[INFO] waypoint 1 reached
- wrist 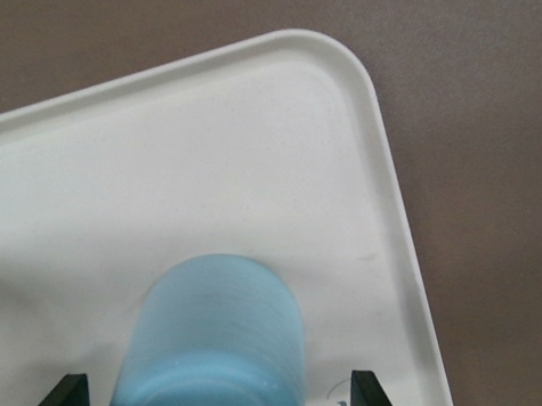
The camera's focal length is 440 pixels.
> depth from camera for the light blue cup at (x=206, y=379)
around 0.114 metres
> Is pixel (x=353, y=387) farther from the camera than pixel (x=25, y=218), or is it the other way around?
pixel (x=25, y=218)
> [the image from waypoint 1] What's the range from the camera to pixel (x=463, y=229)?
around 0.203 metres
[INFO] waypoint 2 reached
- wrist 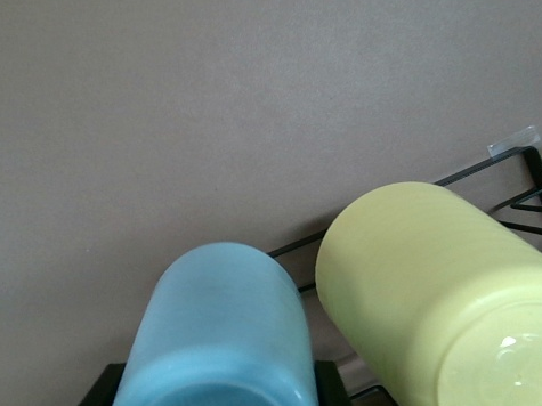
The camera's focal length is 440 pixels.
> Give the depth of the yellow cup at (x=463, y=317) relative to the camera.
around 0.110 metres
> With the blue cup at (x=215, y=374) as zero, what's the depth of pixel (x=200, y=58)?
around 0.149 metres
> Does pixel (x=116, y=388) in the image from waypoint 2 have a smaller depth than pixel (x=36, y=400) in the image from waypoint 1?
yes
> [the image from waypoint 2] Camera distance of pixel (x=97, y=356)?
around 0.271 metres
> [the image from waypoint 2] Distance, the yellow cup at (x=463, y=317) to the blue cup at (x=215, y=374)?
around 0.063 metres
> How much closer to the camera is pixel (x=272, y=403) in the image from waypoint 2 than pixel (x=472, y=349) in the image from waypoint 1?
0.097 metres
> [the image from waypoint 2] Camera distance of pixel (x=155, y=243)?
around 0.267 metres
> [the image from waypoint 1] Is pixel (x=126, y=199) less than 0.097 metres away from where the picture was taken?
no
